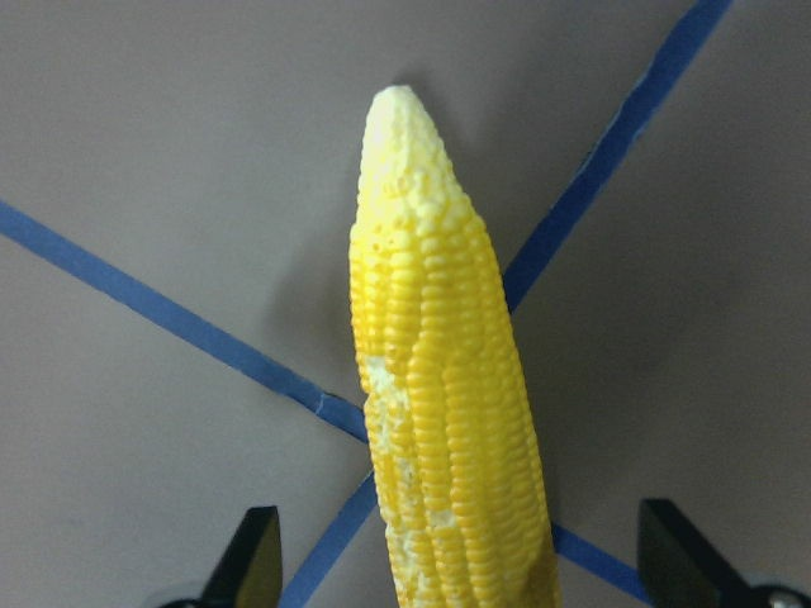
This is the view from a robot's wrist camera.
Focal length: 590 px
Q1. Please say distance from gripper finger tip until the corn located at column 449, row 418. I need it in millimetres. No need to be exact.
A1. roughly 29 mm

